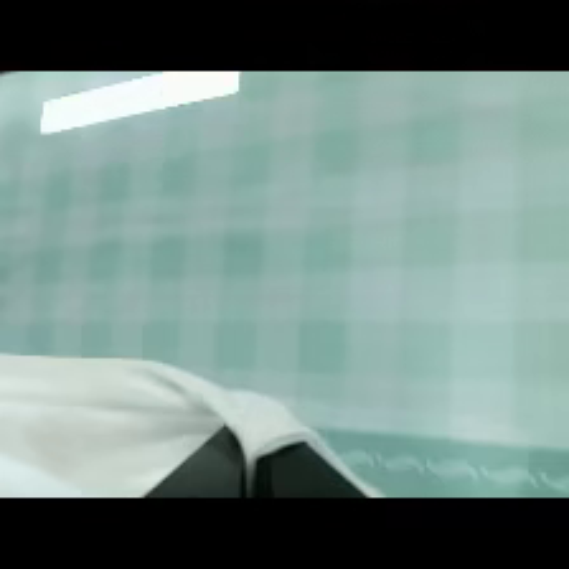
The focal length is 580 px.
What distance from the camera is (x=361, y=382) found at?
17.35 inches

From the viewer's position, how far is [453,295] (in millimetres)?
422

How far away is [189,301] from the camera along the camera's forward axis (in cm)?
52.8

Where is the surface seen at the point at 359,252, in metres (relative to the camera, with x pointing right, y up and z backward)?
(0.089, 0.050, -0.461)

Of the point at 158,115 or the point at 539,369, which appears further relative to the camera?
the point at 158,115

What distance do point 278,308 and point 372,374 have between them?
9.7 cm

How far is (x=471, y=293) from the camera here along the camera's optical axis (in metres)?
0.417

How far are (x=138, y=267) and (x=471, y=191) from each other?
0.998 feet

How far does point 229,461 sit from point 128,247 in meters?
0.448

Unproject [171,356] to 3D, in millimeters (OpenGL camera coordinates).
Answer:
(-68, -37, -527)

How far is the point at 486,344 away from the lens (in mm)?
406

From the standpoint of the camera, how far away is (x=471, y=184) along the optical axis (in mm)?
431

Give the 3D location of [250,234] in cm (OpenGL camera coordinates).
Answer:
(0.3, 7.1, -51.1)

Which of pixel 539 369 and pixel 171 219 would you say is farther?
pixel 171 219

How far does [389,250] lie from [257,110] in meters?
0.186

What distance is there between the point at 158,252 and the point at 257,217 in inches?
4.19

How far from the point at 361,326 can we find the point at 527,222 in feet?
0.447

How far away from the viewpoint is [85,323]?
583 mm

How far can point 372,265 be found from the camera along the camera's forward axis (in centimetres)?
45.5

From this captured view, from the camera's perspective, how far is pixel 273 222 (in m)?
0.503
